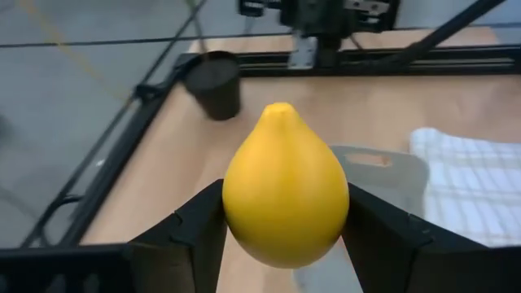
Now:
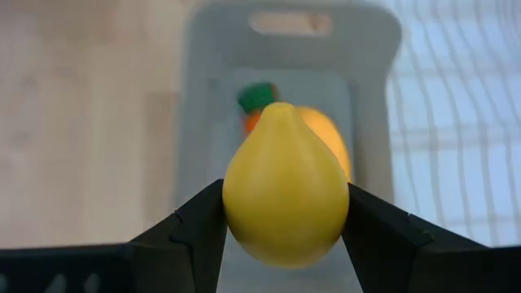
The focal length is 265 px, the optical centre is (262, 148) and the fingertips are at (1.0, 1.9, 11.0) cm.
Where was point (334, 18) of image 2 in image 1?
[395, 158]
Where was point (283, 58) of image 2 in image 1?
[365, 177]
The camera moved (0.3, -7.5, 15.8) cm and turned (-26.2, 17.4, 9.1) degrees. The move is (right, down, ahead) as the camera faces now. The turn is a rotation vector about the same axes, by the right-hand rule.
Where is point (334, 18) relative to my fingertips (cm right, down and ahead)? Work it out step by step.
In image 1: (395, 158)
Lens distortion: small
Corrected for the turn = (395, 158) rotated by (26.2, -17.4, -9.1) degrees = (303, 19)
Disparity in x = 303 − 334 = -31 px
Pixels from centre = 303 − 262 = 41 px
Depth = (focal length × move right − pixels from centre × move ahead) / disparity = (265 × 0.3 − 41 × 15.8) / (-31) = (79.5 − 647.8) / (-31) = -568.3 / (-31) = 18.3 cm
Right of the camera ≈ 5.1 cm
Down from the camera ≈ -9.1 cm
From the fingertips = (right, down, depth) − fingertips = (5.1, -9.1, 18.3) − (1.0, 1.9, 11.0) = (4.1, -11.0, 7.3) cm
Between the fingers? no
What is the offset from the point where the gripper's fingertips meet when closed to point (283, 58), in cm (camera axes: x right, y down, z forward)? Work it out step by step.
In image 1: (365, 177)
Lens distortion: small
Corrected for the turn = (365, 177) rotated by (26.2, -17.4, -9.1) degrees = (276, 43)
Disparity in y = 43 − 58 = -15 px
Pixels from centre = 43 − 148 = -105 px
Depth = (focal length × move down − pixels from centre × move ahead) / disparity = (265 × (-7.5) − (-105) × 15.8) / (-15) = (-1987.5 − (-1659)) / (-15) = -328.5 / (-15) = 21.9 cm
Right of the camera = (x − centre x) × depth / focal length = (283 − 262) × 21.9 / 265 = 1.7 cm
Down from the camera = (y − centre y) × depth / focal length = (58 − 148) × 21.9 / 265 = -7.4 cm
From the fingertips = (right, down, depth) − fingertips = (1.7, -7.4, 21.9) − (1.0, 1.9, 11.0) = (0.7, -9.3, 10.9) cm
Between the fingers? no
